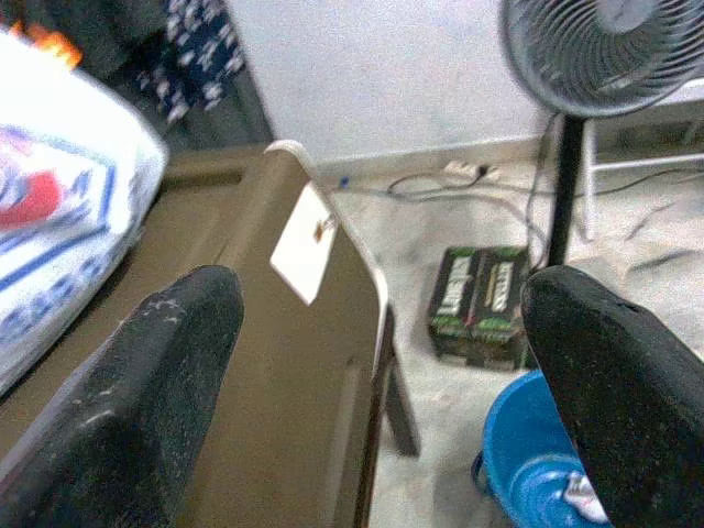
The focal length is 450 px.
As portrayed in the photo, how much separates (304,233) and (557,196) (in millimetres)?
598

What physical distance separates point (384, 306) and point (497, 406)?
291 millimetres

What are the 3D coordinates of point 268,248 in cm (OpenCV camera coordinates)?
(-5.9, -1.2, 30.7)

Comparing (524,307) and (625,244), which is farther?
(625,244)

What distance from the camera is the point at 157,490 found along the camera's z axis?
6.5cm

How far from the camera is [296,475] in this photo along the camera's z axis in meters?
0.278

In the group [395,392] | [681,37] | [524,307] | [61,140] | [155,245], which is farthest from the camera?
[395,392]

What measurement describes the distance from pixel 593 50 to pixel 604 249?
70.0cm

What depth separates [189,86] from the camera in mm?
894

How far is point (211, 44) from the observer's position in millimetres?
997

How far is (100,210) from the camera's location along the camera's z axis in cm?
28.0

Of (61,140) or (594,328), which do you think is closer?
(594,328)

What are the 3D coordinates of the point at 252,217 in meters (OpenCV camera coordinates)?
(-0.070, -0.034, 0.309)

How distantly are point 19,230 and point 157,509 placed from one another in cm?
24.3

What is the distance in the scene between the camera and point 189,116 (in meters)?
1.025

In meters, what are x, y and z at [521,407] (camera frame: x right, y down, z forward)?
(0.257, 0.217, 0.687)

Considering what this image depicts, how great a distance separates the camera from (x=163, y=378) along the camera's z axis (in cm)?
6.3

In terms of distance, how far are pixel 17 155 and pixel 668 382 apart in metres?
0.286

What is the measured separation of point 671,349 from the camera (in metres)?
0.065

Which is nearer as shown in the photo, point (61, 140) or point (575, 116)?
point (61, 140)

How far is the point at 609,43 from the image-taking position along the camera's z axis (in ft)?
1.725

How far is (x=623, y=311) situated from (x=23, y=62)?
1.294ft

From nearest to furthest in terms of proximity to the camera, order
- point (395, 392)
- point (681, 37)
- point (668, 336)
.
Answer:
point (668, 336) < point (681, 37) < point (395, 392)
